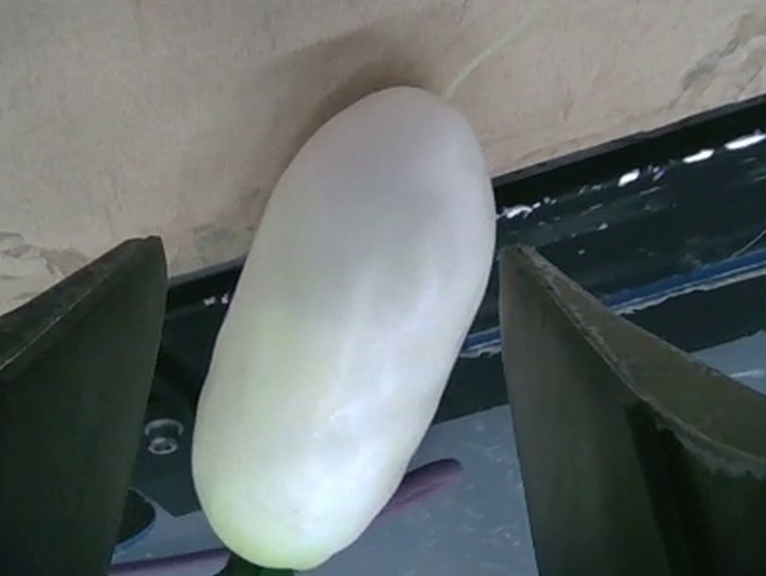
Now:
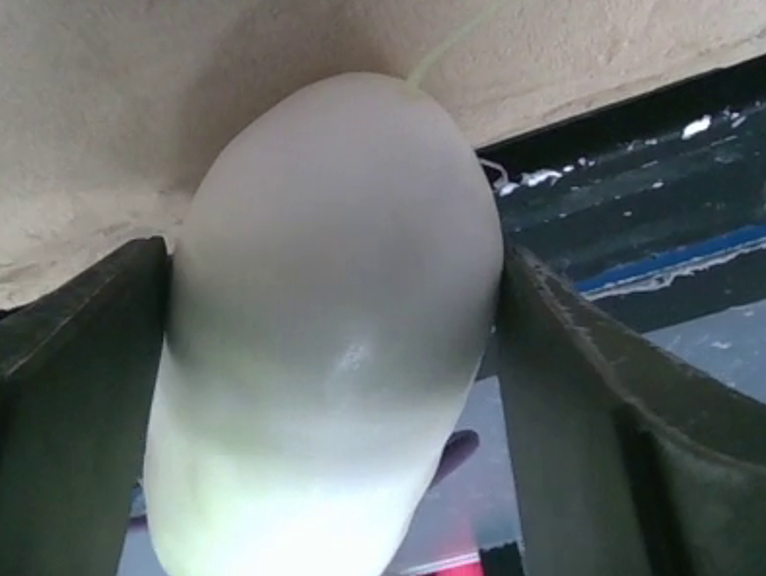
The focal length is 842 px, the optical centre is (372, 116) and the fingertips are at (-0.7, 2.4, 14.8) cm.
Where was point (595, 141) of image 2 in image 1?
[556, 183]
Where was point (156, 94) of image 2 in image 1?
[253, 116]
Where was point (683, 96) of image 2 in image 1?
[618, 152]
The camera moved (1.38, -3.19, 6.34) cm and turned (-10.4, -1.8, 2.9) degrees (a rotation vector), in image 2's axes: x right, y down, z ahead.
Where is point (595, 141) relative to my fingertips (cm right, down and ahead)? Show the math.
Match in image 1: (556, 183)
Lens distortion: small
Without the rotation = (556, 183) rotated by (10.4, 1.8, -2.9) degrees = (584, 19)
Parallax in y = 19 − 141 = -122 px
Pixels from centre = 19 − 116 = -97 px
Depth = (focal length × move down − pixels from centre × move ahead) ÷ parallax = (842 × (-3.19) − (-97) × 6.34) ÷ (-122) = (-2685.98 − (-614.98)) ÷ (-122) = -2071 ÷ (-122) = 17.0 cm
Right of the camera = (x − centre x) × depth ÷ focal length = (595 − 372) × 17.0 ÷ 842 = 4.5 cm
Down from the camera = (y − centre y) × depth ÷ focal length = (141 − 116) × 17.0 ÷ 842 = 0.5 cm
From the fingertips = (right, down, depth) − fingertips = (4.5, 0.5, 17.0) − (-0.7, 2.4, 14.8) = (5.2, -1.9, 2.2) cm
Between the fingers? no
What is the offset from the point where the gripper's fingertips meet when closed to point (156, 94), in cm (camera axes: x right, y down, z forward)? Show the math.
Match in image 1: (253, 116)
Lens distortion: small
Without the rotation = (253, 116) rotated by (10.4, 1.8, -2.9) degrees = (274, -33)
Parallax in y = -33 − 94 = -127 px
Pixels from centre = -33 − 116 = -149 px
Depth = (focal length × move down − pixels from centre × move ahead) ÷ parallax = (842 × (-3.19) − (-149) × 6.34) ÷ (-127) = (-2685.98 − (-944.66)) ÷ (-127) = -1741.32 ÷ (-127) = 13.7 cm
Right of the camera = (x − centre x) × depth ÷ focal length = (156 − 372) × 13.7 ÷ 842 = -3.5 cm
Down from the camera = (y − centre y) × depth ÷ focal length = (94 − 116) × 13.7 ÷ 842 = -0.4 cm
From the fingertips = (right, down, depth) − fingertips = (-3.5, -0.4, 13.7) − (-0.7, 2.4, 14.8) = (-2.8, -2.8, -1.1) cm
Between the fingers? no
